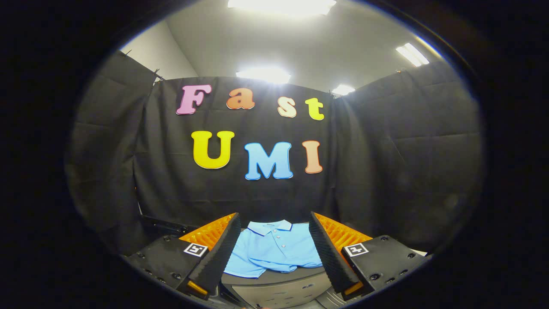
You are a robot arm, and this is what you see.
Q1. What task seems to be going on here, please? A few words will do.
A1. Probably folding or handling a shirt.

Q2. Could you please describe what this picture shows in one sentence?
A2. A fisheye view from a gripper with two orange and black fingers shows a light blue collared shirt lying on a surface, with black curtains behind it and colourful letters spelling "Fast UMI".

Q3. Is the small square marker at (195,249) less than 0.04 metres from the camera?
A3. No.

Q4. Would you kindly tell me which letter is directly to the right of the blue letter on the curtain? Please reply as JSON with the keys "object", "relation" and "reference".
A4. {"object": "orange-pink letter I", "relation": "next to", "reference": "blue letter M"}

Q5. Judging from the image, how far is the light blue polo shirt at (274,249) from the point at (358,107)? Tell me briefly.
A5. roughly 1.31 metres

